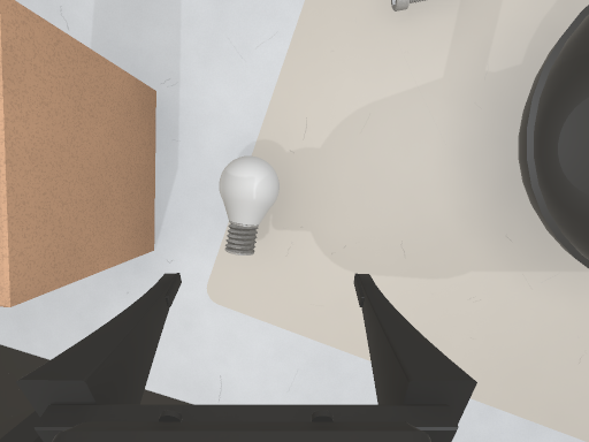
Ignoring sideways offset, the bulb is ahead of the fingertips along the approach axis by 4.1 centimetres.
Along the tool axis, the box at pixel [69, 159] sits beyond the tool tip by 1.5 centimetres.
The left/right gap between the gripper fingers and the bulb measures 1.3 centimetres to the left.
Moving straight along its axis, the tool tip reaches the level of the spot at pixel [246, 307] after 4.2 centimetres.
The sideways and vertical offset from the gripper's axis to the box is 7.5 centimetres to the left and 4.6 centimetres up.
